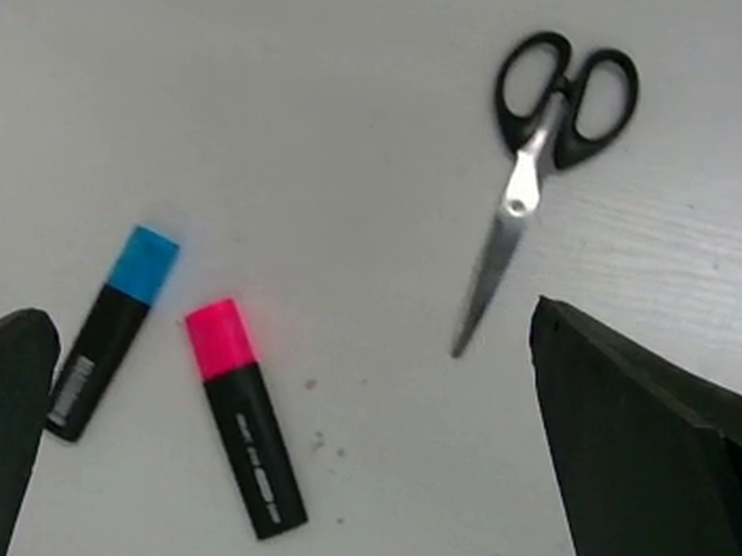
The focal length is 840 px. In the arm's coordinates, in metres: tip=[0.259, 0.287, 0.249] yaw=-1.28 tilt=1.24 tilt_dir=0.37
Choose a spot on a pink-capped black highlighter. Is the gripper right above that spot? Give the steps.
Pink-capped black highlighter: pixel (235, 384)
Spot straight below the gripper: (432, 442)
Offset right in the image ≈ -0.083 m
Offset up in the image ≈ 0.026 m
Image right, in the arm's axes = (cos(yaw), sin(yaw)) = (cos(-1.28), sin(-1.28)) = (0.287, -0.958)
Image up, in the arm's axes = (-sin(yaw), cos(yaw)) = (0.958, 0.287)
Move = offset right · image right + offset up · image up = -0.083 · (0.287, -0.958) + 0.026 · (0.958, 0.287) = (0.001, 0.087) m
Goal = tip + move = (0.259, 0.287) + (0.001, 0.087) = (0.260, 0.374) m
Length of the move = √(0.001² + 0.087²) = 0.087 m
Lined up (within 0.02 m)? 0.087 ≥ 0.02, so no
